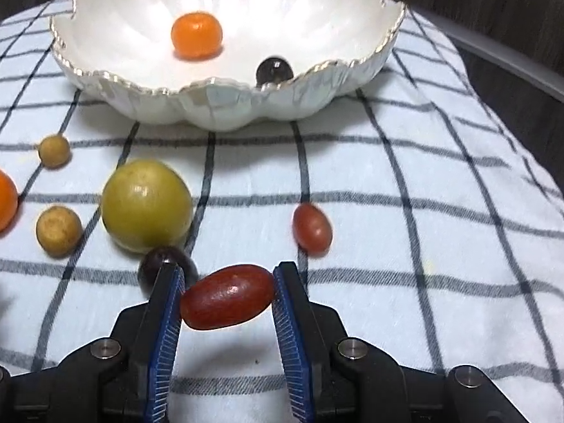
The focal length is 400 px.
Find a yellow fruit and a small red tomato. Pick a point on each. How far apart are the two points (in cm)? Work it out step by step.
Yellow fruit: at (144, 204), depth ≈ 18.6 cm
Small red tomato: at (312, 230), depth ≈ 19.7 cm
Difference in the image plane ≈ 8.4 cm
Depth difference = 19.7 − 18.6 = 1.1 cm
Total distance = √(difference in the image plane² + depth difference²) = √(8.4² + 1.1²) = 8.5 cm
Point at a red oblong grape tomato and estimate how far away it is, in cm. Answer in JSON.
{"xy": [226, 297], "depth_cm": 10.7}
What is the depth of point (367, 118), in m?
0.278
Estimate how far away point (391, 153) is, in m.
0.250
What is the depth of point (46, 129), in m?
0.293
